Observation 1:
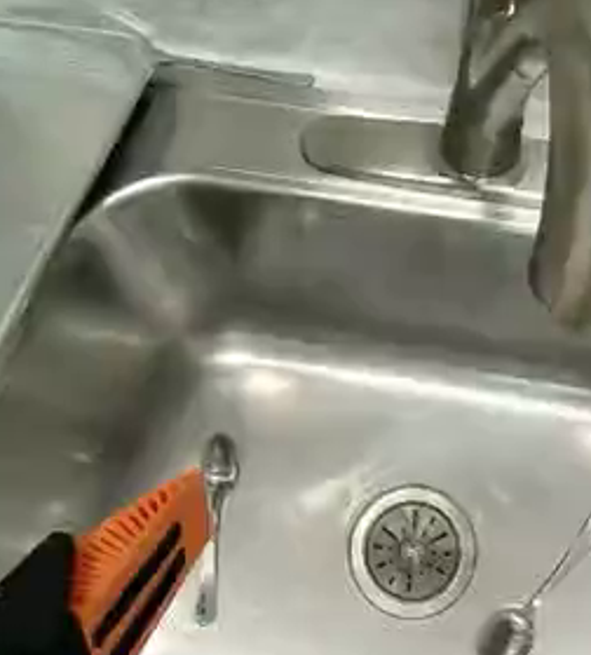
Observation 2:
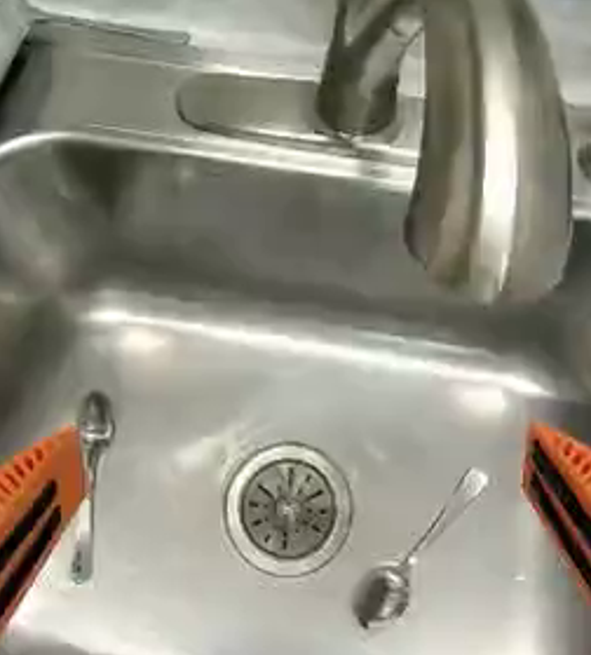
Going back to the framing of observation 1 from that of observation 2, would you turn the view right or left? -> Left.
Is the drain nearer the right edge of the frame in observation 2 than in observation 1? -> No.
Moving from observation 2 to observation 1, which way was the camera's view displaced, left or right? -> Left.
